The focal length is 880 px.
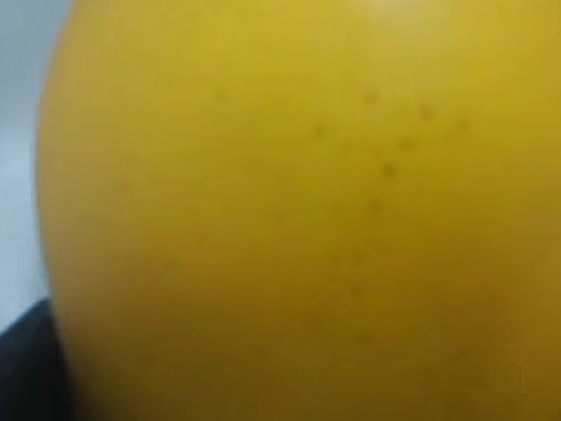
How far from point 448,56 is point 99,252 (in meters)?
0.039

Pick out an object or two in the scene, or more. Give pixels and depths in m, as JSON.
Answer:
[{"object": "mango", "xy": [333, 159], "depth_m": 0.075}]

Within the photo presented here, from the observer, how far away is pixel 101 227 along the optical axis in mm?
86

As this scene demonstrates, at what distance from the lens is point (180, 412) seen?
88 mm

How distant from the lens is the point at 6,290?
192mm

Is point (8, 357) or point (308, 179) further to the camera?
point (8, 357)

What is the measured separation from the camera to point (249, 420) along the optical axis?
8.6 cm

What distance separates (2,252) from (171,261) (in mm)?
123

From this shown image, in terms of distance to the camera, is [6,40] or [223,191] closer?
[223,191]

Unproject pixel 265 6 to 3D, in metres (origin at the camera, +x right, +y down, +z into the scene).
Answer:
(-0.001, -0.017, 0.074)

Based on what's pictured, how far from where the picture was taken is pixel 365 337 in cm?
8.1

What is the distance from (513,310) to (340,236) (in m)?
0.019

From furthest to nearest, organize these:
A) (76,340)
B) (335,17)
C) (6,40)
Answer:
(6,40)
(76,340)
(335,17)

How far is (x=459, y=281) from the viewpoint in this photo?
0.261ft

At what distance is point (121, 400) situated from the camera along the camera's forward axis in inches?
3.64

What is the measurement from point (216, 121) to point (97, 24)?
1.8cm

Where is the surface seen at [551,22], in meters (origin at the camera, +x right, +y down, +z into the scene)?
(0.023, -0.016, 0.075)

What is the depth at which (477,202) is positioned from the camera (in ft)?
0.253
